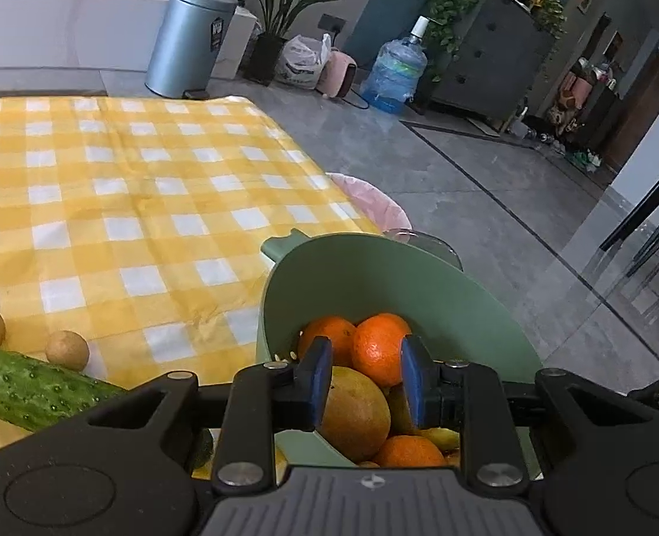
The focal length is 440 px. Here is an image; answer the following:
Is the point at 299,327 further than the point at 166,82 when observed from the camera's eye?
No

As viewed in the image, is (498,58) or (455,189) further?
(498,58)

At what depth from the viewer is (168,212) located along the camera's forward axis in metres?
0.353

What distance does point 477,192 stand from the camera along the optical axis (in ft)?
6.428

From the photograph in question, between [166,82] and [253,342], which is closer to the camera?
[253,342]

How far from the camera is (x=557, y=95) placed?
3973mm

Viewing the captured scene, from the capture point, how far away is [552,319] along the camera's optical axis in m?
1.359

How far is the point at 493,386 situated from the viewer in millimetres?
88

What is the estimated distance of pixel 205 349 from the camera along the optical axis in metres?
0.271

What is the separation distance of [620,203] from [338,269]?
4101 mm

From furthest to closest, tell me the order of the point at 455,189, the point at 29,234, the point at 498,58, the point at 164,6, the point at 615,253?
the point at 498,58
the point at 615,253
the point at 455,189
the point at 164,6
the point at 29,234

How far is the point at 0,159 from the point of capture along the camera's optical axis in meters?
0.302

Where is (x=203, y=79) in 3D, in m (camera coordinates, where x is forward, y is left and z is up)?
(1.435, 0.465, 0.662)

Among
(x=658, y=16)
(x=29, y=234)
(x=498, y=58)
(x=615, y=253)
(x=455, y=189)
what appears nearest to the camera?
(x=29, y=234)

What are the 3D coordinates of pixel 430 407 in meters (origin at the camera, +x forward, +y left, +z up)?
(0.096, -0.023, -0.032)

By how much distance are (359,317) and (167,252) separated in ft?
0.499

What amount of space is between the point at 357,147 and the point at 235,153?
137.5 centimetres

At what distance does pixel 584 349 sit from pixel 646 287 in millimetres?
1336

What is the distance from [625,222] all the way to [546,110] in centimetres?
235.9

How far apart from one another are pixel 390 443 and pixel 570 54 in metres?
4.564

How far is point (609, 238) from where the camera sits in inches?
87.91

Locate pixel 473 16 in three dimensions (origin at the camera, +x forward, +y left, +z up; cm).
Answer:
(221.7, -83.3, 149.4)

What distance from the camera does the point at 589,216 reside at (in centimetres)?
267.8
